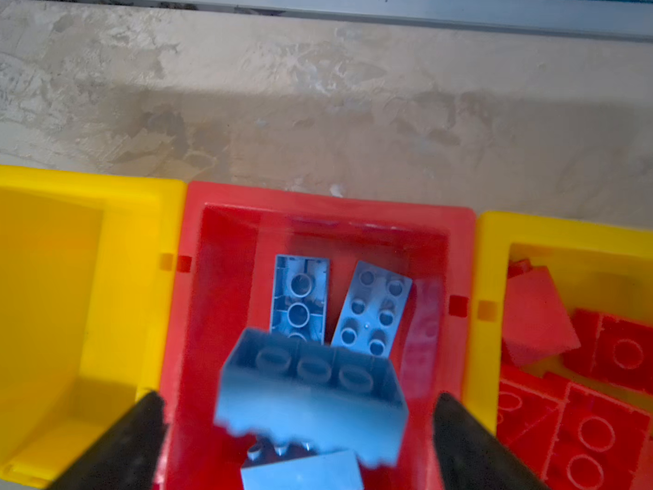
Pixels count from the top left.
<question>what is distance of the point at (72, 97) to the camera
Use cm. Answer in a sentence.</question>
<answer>The point at (72, 97) lies at roughly 22.9 cm from the camera.</answer>
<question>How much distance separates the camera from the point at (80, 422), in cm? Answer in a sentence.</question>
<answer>Looking through the camera, the point at (80, 422) is about 20.5 cm away.</answer>
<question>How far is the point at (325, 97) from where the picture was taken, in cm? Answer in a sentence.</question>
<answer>Along the camera's viewing axis, the point at (325, 97) is 21.2 cm out.</answer>
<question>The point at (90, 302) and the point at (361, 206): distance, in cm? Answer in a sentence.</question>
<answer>The point at (361, 206) lies at a distance from the point at (90, 302) of about 21.3 cm.</answer>
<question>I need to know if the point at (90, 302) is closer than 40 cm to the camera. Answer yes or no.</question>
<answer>Yes</answer>
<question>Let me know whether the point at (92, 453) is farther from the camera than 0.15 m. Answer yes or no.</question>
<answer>No</answer>
